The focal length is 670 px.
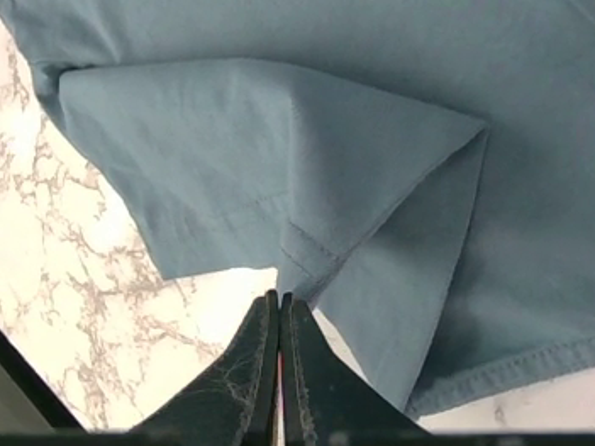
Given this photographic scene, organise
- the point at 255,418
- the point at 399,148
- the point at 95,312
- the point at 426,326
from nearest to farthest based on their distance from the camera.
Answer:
the point at 255,418 → the point at 399,148 → the point at 426,326 → the point at 95,312

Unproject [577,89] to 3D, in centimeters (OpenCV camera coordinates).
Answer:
(7.2, -3.5, 17.2)

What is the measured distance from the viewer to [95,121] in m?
0.280

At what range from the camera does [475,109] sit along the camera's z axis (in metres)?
0.190

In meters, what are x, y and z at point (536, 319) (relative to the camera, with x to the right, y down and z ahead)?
(0.073, 0.029, 0.202)

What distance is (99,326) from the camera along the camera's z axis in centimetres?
36.6

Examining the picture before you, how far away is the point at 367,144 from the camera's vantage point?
0.198 metres

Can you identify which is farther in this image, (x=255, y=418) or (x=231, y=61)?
(x=231, y=61)

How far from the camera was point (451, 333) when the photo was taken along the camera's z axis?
219 millimetres

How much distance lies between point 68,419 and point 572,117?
1.247ft

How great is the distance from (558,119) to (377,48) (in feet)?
0.190

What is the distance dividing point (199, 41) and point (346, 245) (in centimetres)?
10.1

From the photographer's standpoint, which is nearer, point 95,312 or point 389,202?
point 389,202

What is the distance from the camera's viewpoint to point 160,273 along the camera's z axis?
307 millimetres

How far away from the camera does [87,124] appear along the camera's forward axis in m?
0.285

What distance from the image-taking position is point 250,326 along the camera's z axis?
126 mm

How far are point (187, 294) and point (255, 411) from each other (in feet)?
0.737
